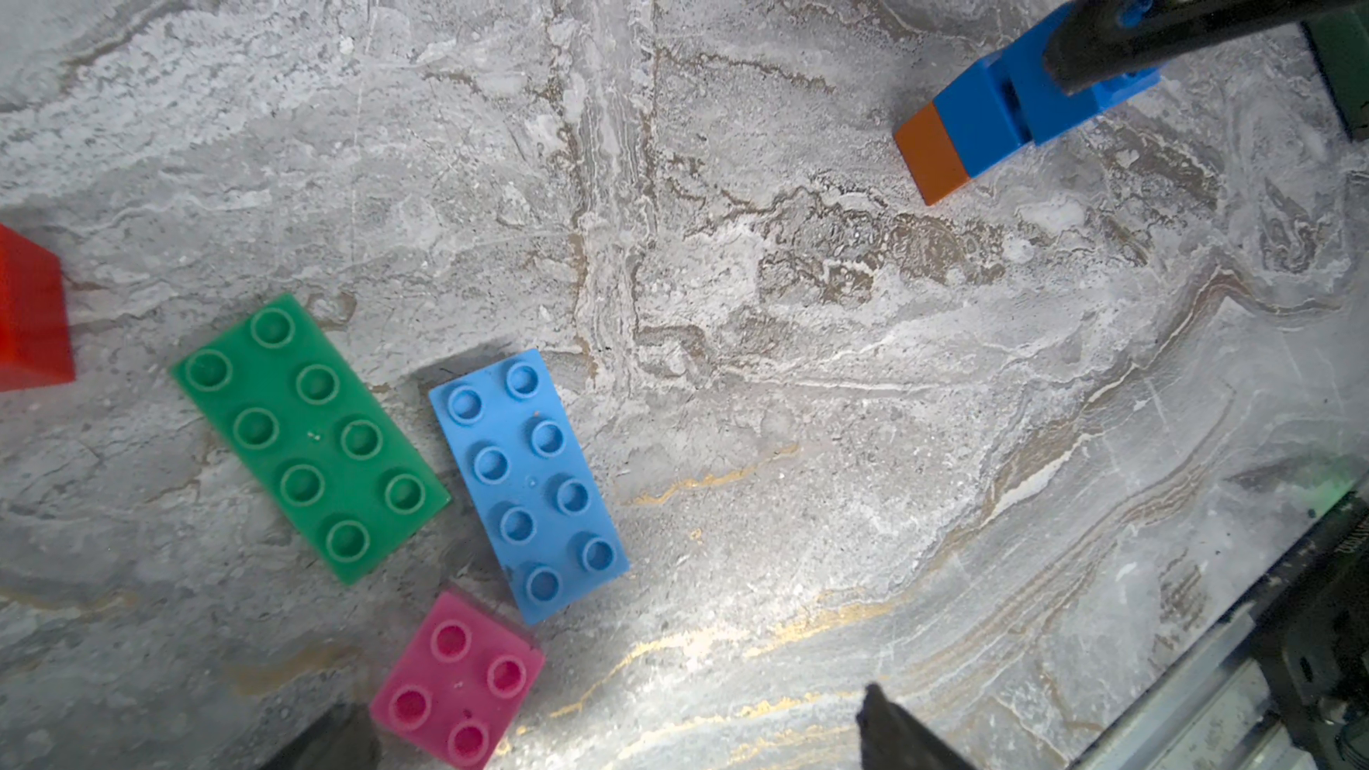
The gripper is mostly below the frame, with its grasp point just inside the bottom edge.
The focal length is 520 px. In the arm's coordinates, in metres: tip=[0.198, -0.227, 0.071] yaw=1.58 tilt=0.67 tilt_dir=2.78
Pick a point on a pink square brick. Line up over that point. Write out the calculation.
Pink square brick: at (451, 695)
Spot straight below the gripper: (561, 653)
Error right in the image ~ -0.030 m
Error up in the image ~ -0.004 m
Image right, in the arm's axes = (cos(yaw), sin(yaw)) = (cos(1.58), sin(1.58)) = (-0.009, 1.000)
Image up, in the arm's axes = (-sin(yaw), cos(yaw)) = (-1.000, -0.009)
Move = error right * image right + error up * image up = -0.030 * (-0.009, 1.000) + (-0.004) * (-1.000, -0.009) = (0.004, -0.030) m
Goal = tip + move = (0.198, -0.227) + (0.004, -0.030) = (0.202, -0.257) m
Length of the move = sqrt(0.004**2 + (-0.030)**2) = 0.030 m
Already lined up (within 0.02 m)? 0.030 >= 0.02, so no
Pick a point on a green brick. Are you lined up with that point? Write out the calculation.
Green brick: at (270, 382)
Spot straight below the gripper: (561, 653)
Error right in the image ~ -0.074 m
Error up in the image ~ 0.068 m
Image right, in the arm's axes = (cos(yaw), sin(yaw)) = (cos(1.58), sin(1.58)) = (-0.009, 1.000)
Image up, in the arm's axes = (-sin(yaw), cos(yaw)) = (-1.000, -0.009)
Move = error right * image right + error up * image up = -0.074 * (-0.009, 1.000) + 0.068 * (-1.000, -0.009) = (-0.067, -0.075) m
Goal = tip + move = (0.198, -0.227) + (-0.067, -0.075) = (0.131, -0.302) m
Length of the move = sqrt((-0.067)**2 + (-0.075)**2) = 0.101 m
Lined up (within 0.02 m)? 0.101 >= 0.02, so no
